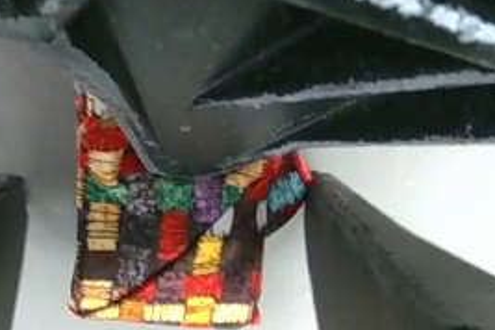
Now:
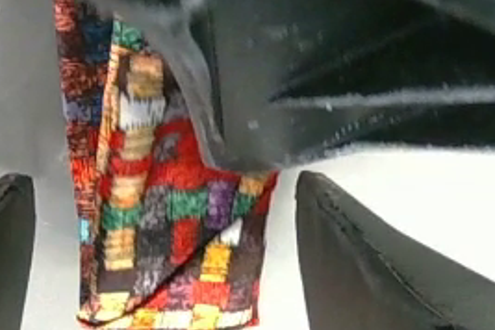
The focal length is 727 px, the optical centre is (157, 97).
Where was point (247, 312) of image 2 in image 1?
[246, 307]
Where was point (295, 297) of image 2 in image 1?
[301, 296]
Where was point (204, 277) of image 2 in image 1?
[197, 271]
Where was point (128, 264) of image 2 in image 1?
[111, 245]
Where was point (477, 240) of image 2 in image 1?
[489, 239]
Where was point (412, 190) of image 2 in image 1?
[420, 182]
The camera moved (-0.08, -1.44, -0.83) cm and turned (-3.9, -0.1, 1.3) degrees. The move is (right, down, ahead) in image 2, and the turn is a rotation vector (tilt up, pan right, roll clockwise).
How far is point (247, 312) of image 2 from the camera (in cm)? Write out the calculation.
In image 1: (246, 307)
Lens distortion: small
With the camera's turn undone = (246, 307) rotated by (3.9, 0.1, -1.3) degrees = (250, 252)
Parallax in y = 252 - 312 = -60 px
Pixels from centre = 252 - 97 = 155 px
Depth = (focal length × move down - pixels from centre × move ahead) / parallax = (727 × (-1.44) - 155 × (-0.83)) / (-60) = (-1046.88 - (-128.65)) / (-60) = -918.23 / (-60) = 15.3 cm
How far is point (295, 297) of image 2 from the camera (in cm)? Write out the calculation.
In image 1: (301, 296)
Lens distortion: small
With the camera's turn undone = (301, 296) rotated by (3.9, 0.1, -1.3) degrees = (304, 241)
Parallax in y = 241 - 297 = -56 px
Pixels from centre = 241 - 97 = 144 px
Depth = (focal length × move down - pixels from centre × move ahead) / parallax = (727 × (-1.44) - 144 × (-0.83)) / (-56) = (-1046.88 - (-119.52)) / (-56) = -927.36 / (-56) = 16.6 cm
